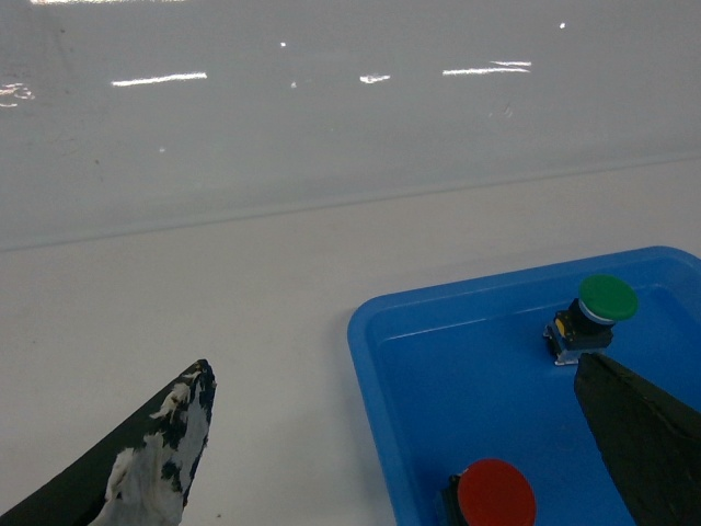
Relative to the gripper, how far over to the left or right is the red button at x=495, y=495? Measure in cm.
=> right 5.7 centimetres
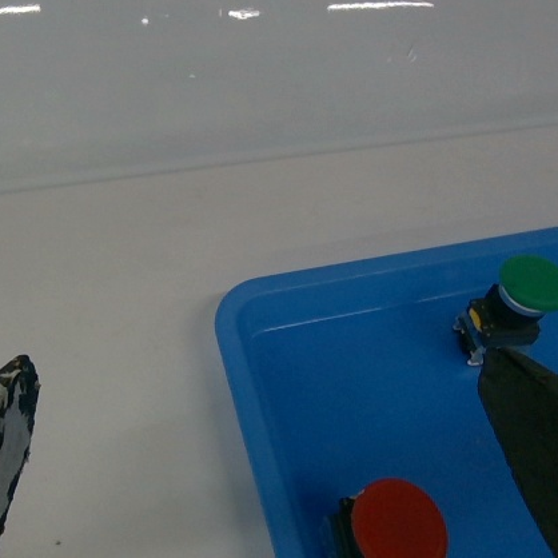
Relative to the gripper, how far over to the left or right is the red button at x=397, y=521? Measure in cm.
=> right 6.3 centimetres
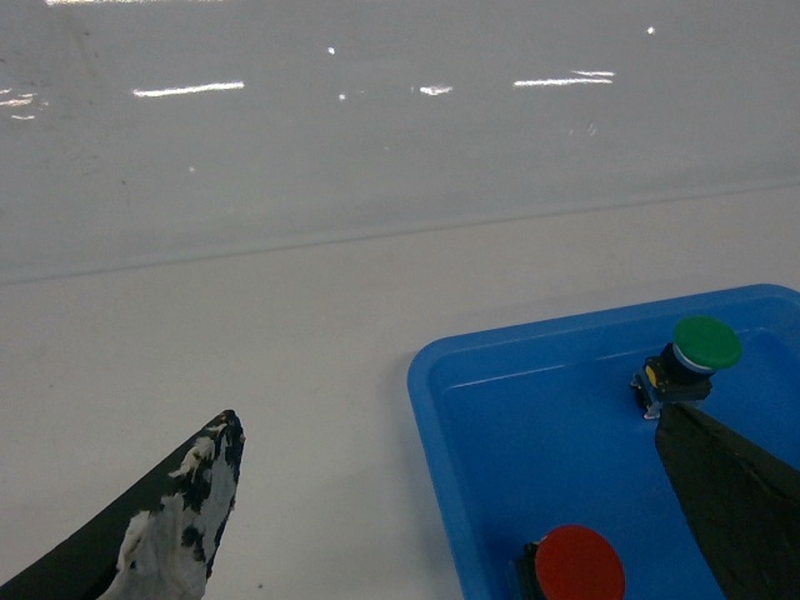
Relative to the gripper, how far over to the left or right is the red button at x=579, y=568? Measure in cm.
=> right 6.3 centimetres
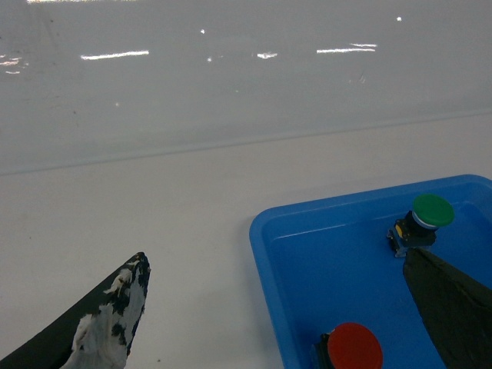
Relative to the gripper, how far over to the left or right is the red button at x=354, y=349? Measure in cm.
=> right 6.2 centimetres
